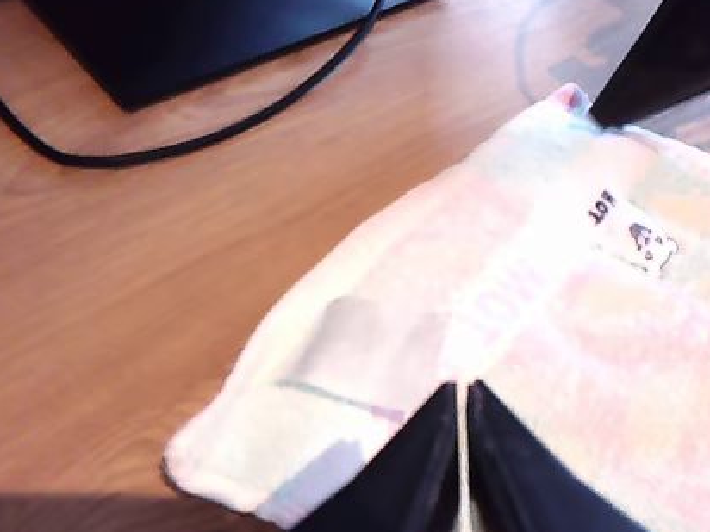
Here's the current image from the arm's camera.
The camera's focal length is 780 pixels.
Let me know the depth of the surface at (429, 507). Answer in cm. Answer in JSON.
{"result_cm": 9.4}
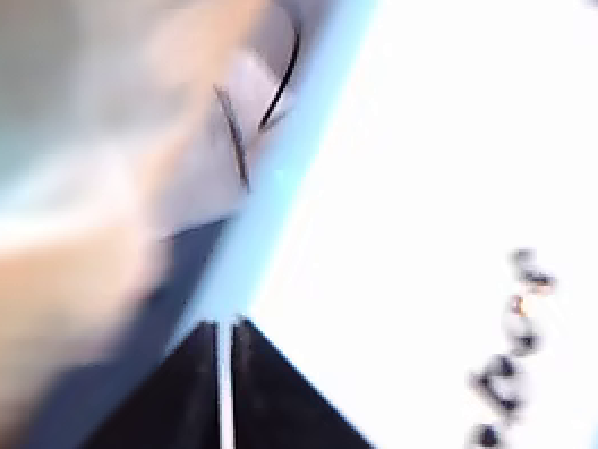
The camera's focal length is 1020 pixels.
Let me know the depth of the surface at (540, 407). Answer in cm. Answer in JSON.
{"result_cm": 25.4}
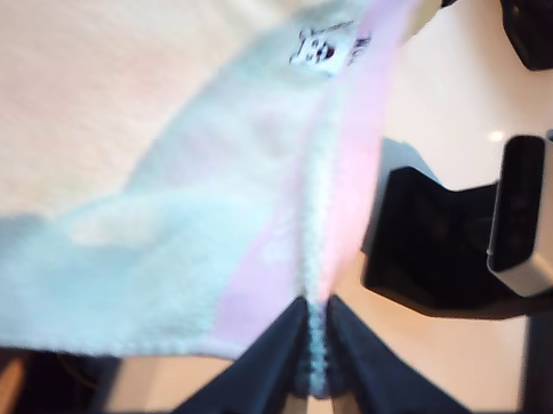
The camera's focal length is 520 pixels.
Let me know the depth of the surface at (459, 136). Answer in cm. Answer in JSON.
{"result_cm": 39.8}
